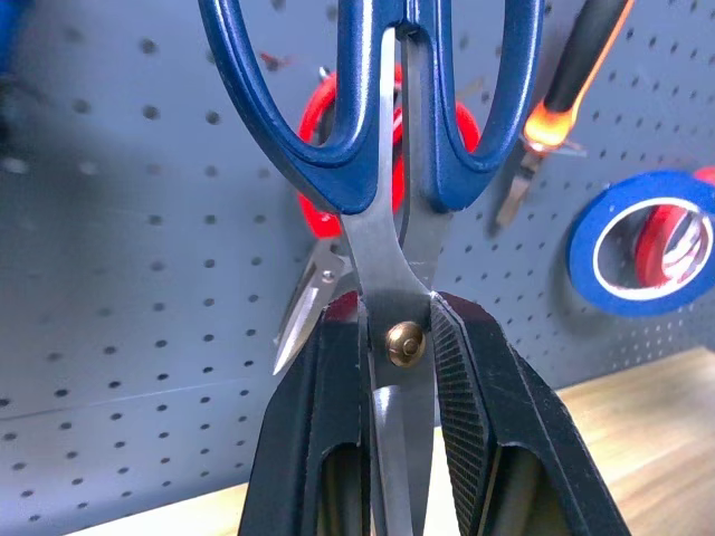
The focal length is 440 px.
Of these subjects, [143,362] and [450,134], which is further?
[143,362]

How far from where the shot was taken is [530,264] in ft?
1.157

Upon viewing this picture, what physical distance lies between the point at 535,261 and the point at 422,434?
0.281 metres

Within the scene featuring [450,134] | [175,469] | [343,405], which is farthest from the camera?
[175,469]

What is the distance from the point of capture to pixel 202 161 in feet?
0.694

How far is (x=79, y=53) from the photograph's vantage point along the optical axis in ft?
0.564

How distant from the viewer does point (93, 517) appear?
0.291 m

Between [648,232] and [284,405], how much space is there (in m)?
0.375

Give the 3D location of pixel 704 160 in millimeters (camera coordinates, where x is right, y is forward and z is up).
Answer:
(297, 371, 94)

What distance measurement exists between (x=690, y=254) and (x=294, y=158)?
14.85 inches

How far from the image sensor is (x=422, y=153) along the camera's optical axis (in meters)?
0.094

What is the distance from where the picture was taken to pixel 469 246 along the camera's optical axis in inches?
12.38

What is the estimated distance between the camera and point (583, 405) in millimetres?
442

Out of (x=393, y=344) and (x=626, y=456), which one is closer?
(x=393, y=344)

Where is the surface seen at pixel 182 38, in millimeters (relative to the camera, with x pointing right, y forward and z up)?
(-73, 183, 98)

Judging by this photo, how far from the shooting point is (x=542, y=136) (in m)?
0.246

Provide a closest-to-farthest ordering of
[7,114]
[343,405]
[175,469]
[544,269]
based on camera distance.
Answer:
1. [343,405]
2. [7,114]
3. [175,469]
4. [544,269]

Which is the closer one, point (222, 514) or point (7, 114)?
point (7, 114)

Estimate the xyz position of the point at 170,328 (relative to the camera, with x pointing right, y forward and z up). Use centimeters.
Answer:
(-10.8, 25.3, -3.4)

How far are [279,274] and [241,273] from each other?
22 millimetres

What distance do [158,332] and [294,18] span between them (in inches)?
7.11

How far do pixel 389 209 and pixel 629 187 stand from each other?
0.289 metres

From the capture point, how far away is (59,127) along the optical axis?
0.181 metres
